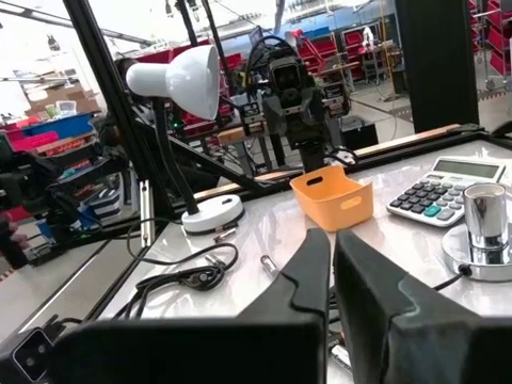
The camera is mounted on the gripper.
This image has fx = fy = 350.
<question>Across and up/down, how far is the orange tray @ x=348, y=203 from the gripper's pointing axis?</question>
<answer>5.7 cm to the right; 14.2 cm down</answer>
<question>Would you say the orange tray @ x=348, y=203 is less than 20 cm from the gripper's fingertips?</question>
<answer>No</answer>
